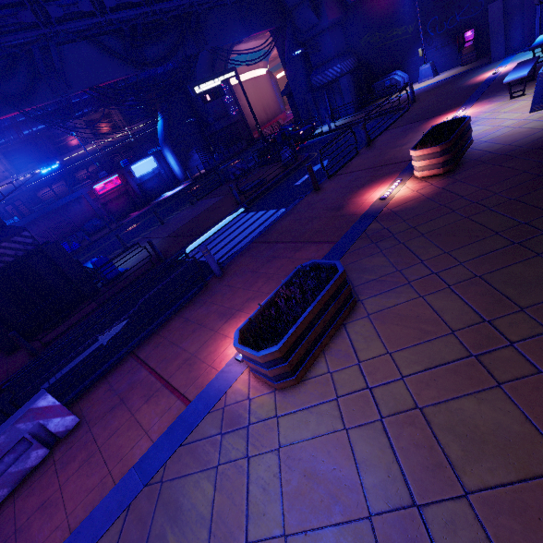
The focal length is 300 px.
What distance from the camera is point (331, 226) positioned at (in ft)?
27.9

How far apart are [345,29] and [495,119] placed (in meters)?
20.4

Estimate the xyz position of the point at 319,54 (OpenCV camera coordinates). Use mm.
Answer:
(3752, -17260, 23704)

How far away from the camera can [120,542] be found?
357cm

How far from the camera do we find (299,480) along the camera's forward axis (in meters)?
3.34

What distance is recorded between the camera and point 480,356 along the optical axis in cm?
368

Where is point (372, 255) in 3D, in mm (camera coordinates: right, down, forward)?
(2173, -345, 6439)

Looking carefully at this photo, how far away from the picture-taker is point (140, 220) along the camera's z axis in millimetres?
27638

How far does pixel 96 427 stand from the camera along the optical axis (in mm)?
5545

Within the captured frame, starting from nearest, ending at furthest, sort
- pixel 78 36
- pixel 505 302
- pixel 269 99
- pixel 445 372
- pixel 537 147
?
1. pixel 445 372
2. pixel 505 302
3. pixel 537 147
4. pixel 78 36
5. pixel 269 99

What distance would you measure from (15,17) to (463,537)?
61.0 feet

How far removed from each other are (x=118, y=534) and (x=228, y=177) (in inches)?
992

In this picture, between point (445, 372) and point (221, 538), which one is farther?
point (445, 372)

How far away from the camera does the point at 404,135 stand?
1292 centimetres

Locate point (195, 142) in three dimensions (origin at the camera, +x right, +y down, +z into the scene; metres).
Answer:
(-10.39, -17.49, 39.99)

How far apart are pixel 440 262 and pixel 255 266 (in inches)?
182

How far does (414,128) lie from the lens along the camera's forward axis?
43.1 feet

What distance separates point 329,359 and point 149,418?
335 centimetres

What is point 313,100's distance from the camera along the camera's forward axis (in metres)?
25.4

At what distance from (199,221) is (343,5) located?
21.0 metres

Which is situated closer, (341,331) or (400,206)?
(341,331)

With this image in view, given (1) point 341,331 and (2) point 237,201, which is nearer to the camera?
(1) point 341,331

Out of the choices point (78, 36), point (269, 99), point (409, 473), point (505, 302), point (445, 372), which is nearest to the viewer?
point (409, 473)
